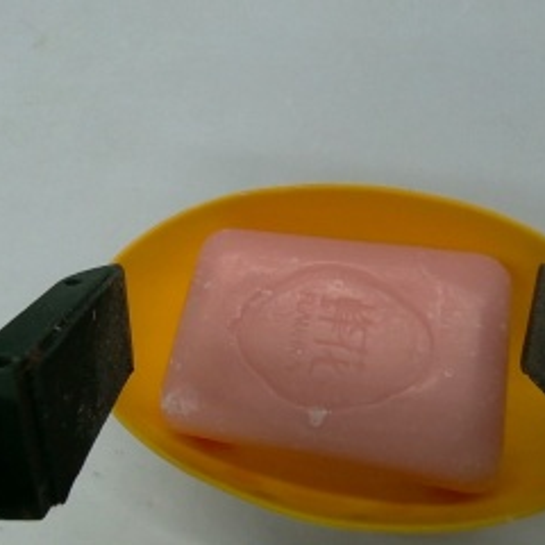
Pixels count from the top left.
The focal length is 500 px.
Input: the pink soap bar broader than 6 cm
(yes/no)
Output: No
Input: Work out how long the pink soap bar is.
Output: About 7.3 cm
